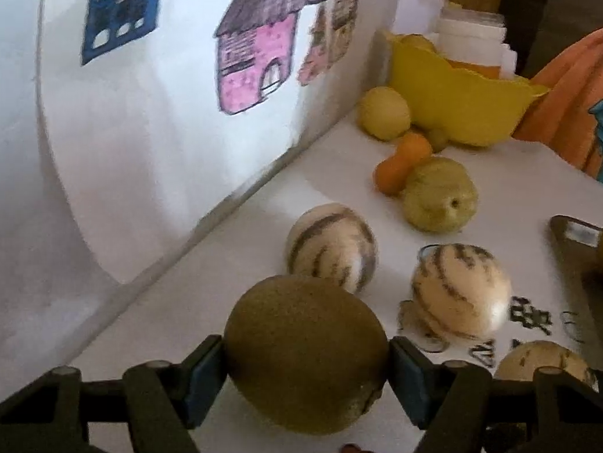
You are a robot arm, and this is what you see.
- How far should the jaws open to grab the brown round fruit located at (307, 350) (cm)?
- It's about 5.8cm across.
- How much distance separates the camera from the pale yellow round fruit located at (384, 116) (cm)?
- 42.1cm, roughly.
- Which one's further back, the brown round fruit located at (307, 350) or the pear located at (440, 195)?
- Looks like the pear.
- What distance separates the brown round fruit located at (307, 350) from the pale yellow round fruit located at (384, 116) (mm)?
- About 341mm, straight-line.
